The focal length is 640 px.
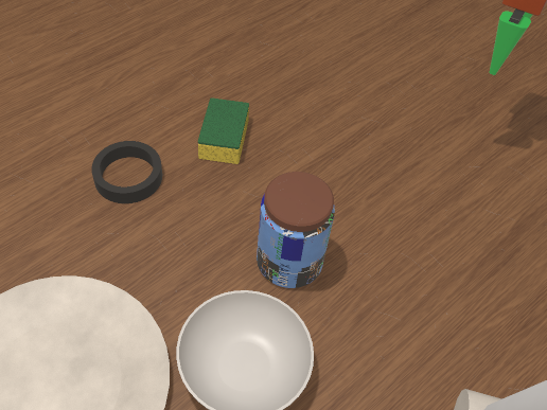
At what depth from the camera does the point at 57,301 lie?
765 mm

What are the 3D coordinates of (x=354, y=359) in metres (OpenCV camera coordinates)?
(0.094, 0.182, 0.760)

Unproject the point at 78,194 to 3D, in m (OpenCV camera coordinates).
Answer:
(-0.275, -0.015, 0.881)

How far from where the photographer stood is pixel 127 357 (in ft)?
2.404

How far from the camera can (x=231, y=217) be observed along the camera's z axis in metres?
0.874

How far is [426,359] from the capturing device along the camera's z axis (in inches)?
30.20

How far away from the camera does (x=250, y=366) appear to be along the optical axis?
741 mm

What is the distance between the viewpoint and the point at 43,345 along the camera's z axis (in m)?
0.737

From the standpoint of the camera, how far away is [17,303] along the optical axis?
75.6 centimetres

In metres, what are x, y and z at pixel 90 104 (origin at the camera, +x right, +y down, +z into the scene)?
(-0.291, -0.160, 0.991)

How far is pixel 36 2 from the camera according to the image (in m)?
1.143

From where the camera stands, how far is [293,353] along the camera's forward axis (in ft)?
2.433
